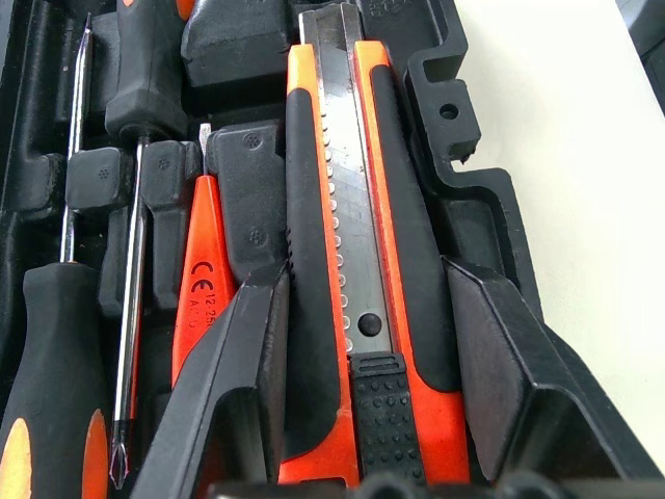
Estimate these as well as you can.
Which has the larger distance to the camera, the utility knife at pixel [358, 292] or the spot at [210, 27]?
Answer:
spot at [210, 27]
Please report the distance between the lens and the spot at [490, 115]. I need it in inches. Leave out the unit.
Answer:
5.1
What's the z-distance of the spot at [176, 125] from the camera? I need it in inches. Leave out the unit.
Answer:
4.8
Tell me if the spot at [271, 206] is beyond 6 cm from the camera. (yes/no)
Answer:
yes
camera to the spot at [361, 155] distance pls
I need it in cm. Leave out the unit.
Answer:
10.1
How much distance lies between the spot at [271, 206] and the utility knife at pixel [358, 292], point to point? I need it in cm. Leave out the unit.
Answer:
3.5
